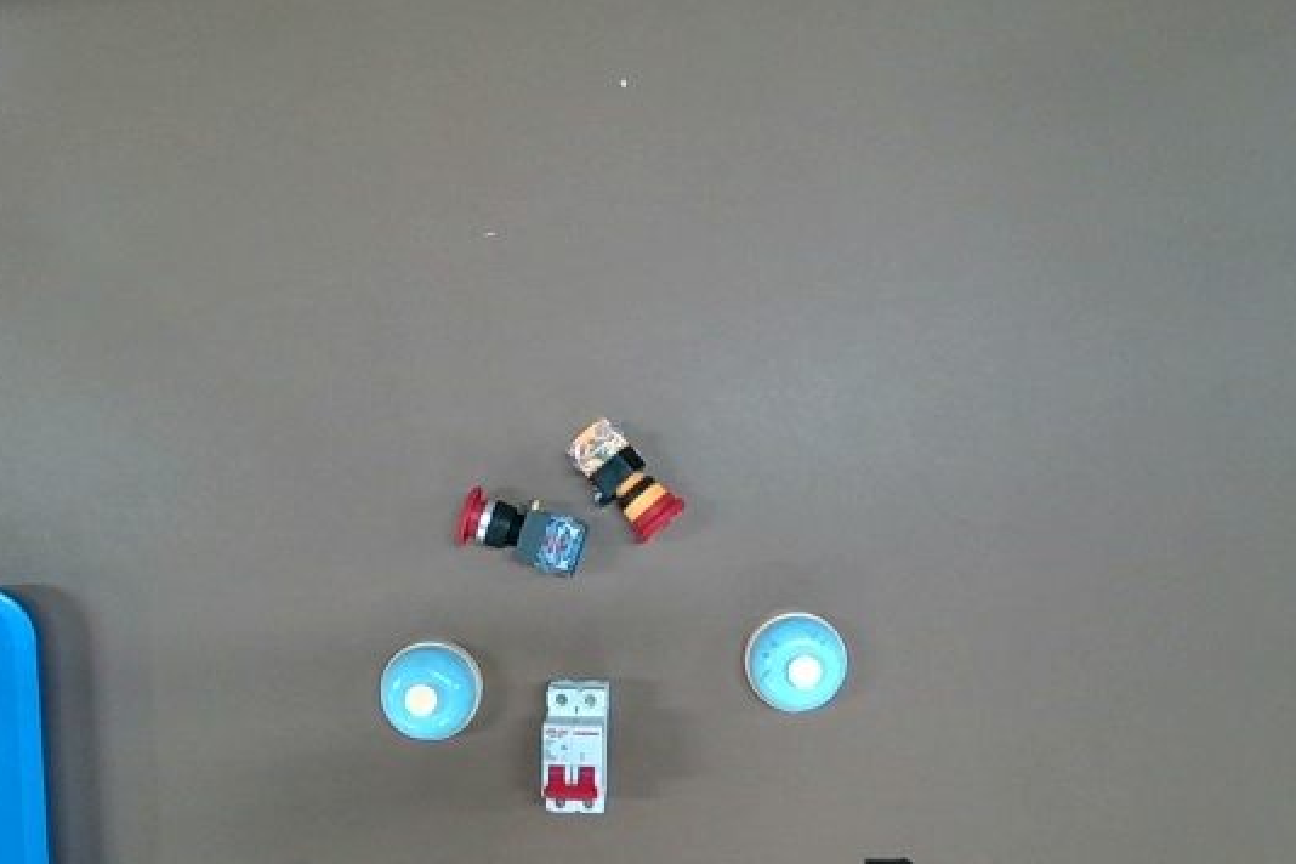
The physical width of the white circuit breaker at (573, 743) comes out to 3.8 cm.
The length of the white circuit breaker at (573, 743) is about 7.9 cm.
